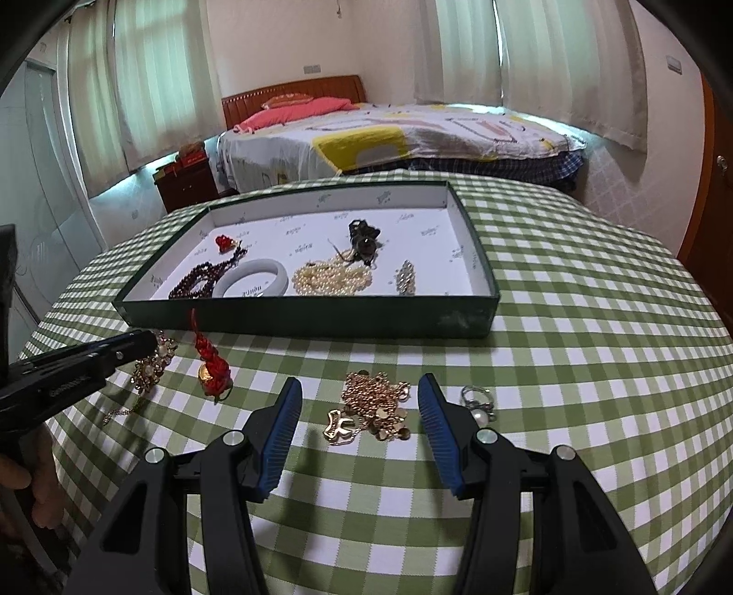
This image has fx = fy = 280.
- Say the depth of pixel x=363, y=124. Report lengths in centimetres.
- 63cm
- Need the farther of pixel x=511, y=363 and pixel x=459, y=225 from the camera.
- Pixel x=459, y=225
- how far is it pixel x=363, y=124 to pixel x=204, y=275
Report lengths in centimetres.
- 63cm
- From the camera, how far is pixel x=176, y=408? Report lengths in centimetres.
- 15cm
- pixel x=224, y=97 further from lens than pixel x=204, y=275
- Yes
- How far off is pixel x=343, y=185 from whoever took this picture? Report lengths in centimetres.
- 31cm
